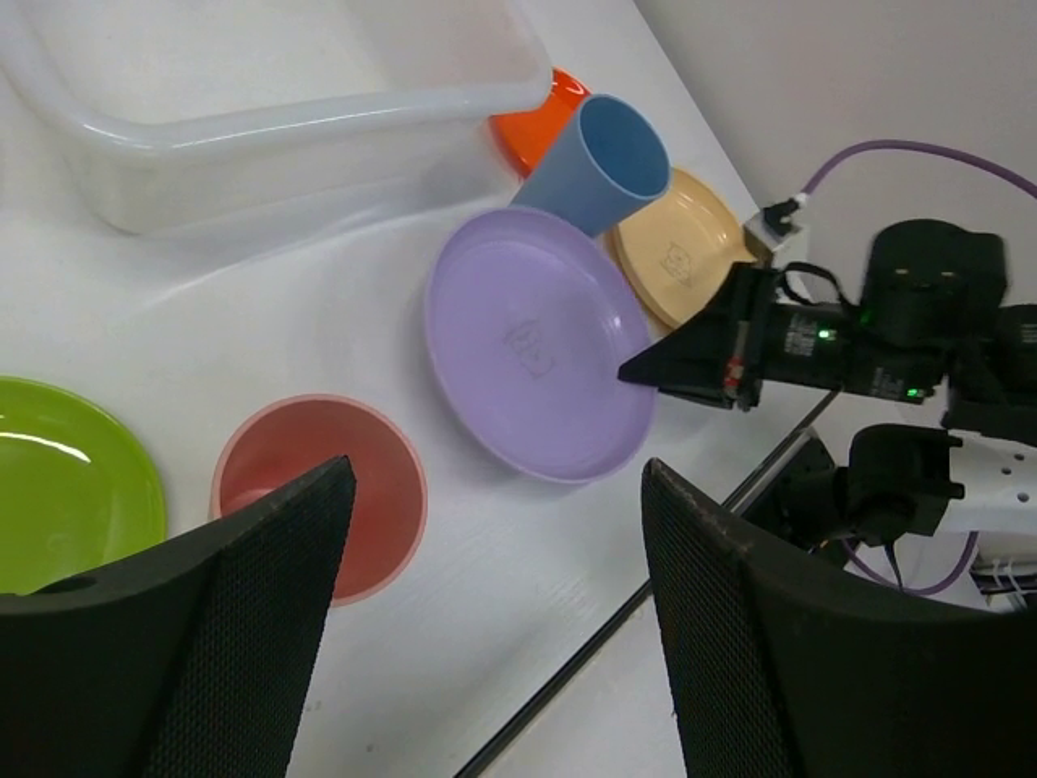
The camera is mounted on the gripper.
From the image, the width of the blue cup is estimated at 3.0 inches.
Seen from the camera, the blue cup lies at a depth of 17.5 inches.
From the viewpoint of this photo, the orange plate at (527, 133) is 22.7 inches away.
